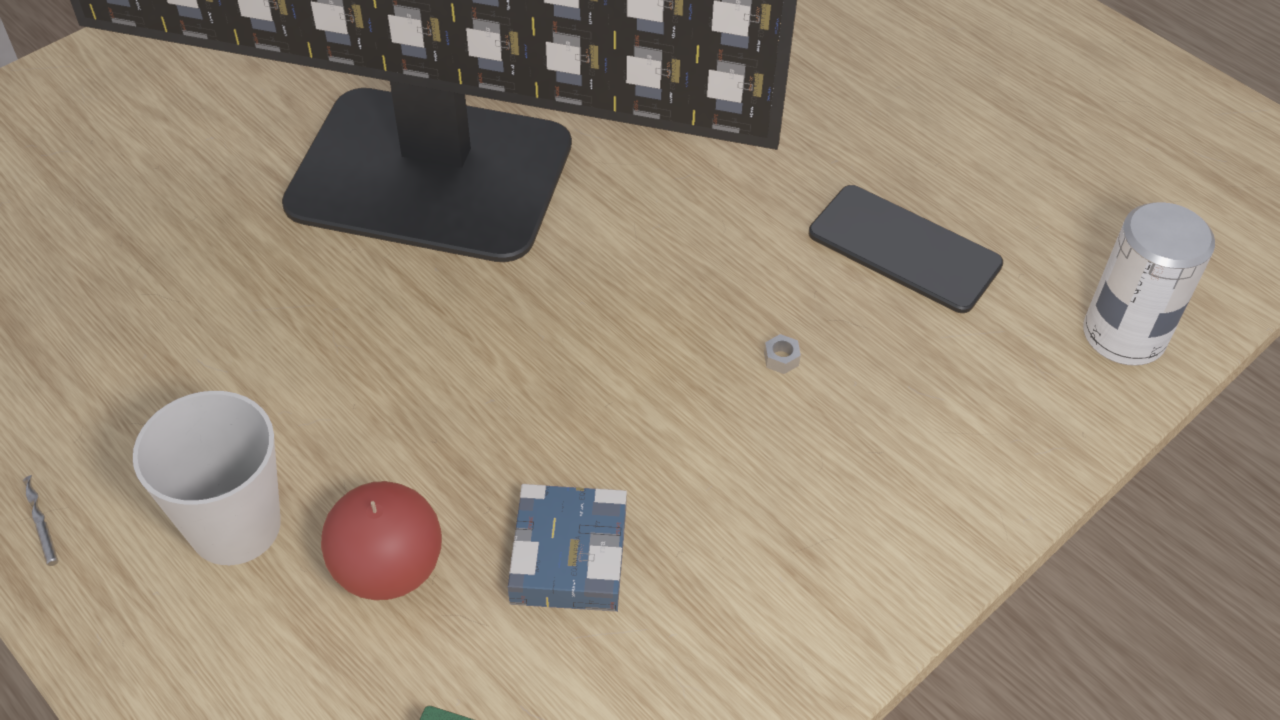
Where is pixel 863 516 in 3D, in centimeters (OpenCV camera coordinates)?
(16.2, 11.3, 103.0)

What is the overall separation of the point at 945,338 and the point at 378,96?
549 millimetres

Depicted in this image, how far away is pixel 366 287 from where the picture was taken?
115.8 cm

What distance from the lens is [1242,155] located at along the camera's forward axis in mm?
1270

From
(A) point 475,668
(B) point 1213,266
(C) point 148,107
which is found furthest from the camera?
(C) point 148,107

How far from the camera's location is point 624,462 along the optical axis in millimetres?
1056

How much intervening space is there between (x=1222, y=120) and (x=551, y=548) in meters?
0.76

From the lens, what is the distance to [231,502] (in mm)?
922

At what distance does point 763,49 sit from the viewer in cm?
104.1

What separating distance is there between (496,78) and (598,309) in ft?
0.66

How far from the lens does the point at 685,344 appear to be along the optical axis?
1126 mm

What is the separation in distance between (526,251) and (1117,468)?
49.5cm

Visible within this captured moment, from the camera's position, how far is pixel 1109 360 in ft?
3.69

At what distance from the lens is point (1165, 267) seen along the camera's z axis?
1.03 metres

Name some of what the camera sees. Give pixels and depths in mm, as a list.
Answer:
- nut [782, 346]: 1118 mm
- cup [211, 465]: 1008 mm

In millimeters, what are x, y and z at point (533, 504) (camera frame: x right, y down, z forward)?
(-75, 102, 1001)

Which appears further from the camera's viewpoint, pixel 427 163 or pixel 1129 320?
pixel 427 163

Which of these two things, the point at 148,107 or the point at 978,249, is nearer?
the point at 978,249
